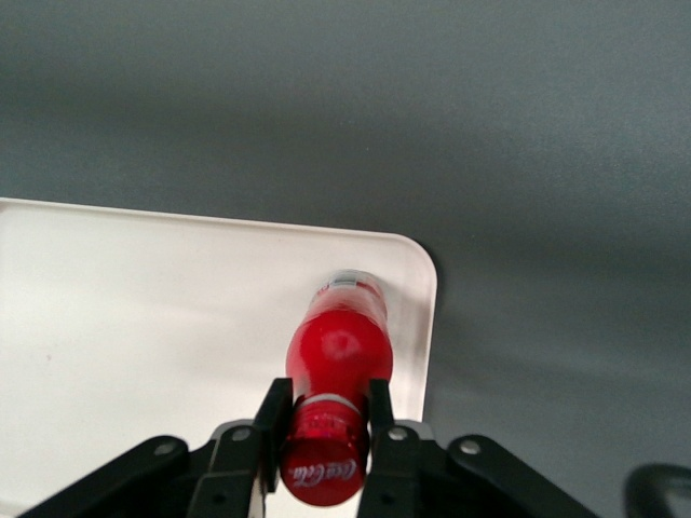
Prompt: Say the depth of the tray at (130, 313). I need it in millimeters. A rough figure will do.
Response: 320 millimetres

Prompt: what depth is the point at (512, 35) at
I need it in millimeters. A rough figure will do.
Response: 281 millimetres

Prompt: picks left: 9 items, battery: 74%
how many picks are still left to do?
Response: there are 9 items left to pick.

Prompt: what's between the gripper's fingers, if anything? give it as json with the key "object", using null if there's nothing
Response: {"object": "red coca-cola bottle"}

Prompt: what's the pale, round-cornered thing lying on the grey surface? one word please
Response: tray

Prompt: Is distance camera to the coke bottle at (337, 351) smaller than 400 millimetres?
Response: yes

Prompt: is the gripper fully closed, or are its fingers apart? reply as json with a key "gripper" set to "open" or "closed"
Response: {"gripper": "open"}

